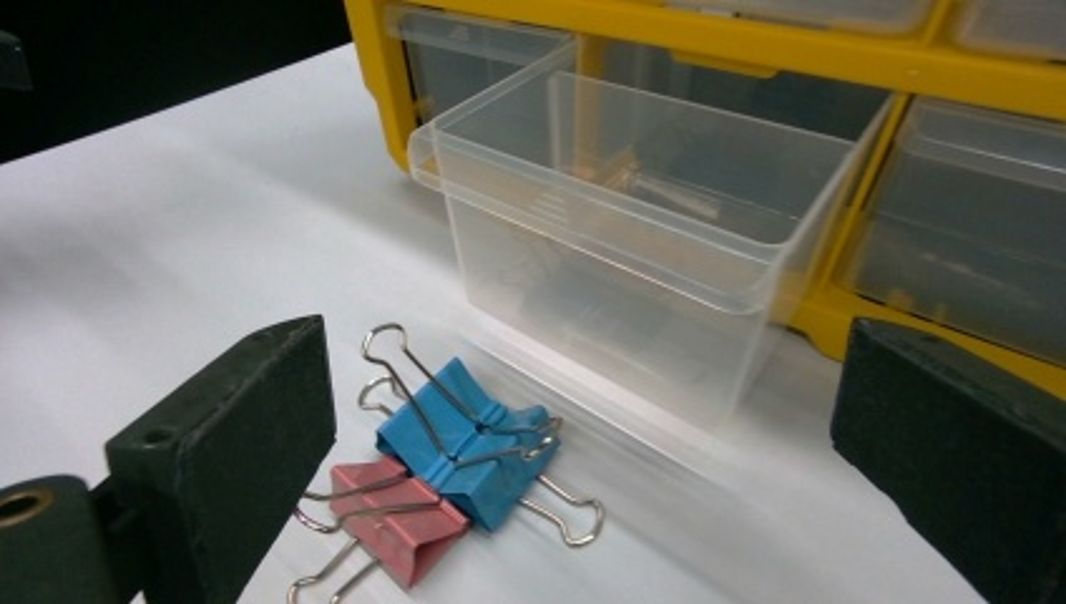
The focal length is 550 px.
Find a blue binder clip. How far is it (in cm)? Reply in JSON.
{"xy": [478, 446], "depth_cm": 19.7}
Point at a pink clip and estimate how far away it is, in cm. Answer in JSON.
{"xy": [408, 537], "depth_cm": 16.1}
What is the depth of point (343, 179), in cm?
35.8
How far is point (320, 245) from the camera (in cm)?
30.6
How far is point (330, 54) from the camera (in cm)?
54.8
